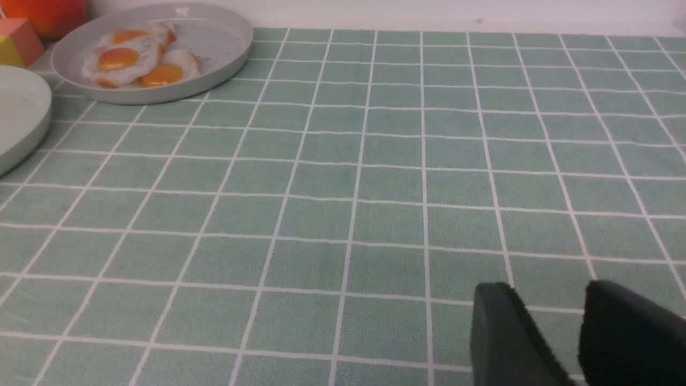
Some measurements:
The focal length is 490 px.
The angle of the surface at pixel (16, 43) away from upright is 1°.
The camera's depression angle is 42°.
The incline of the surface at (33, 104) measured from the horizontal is 21°.
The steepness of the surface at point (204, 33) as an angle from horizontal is 6°.
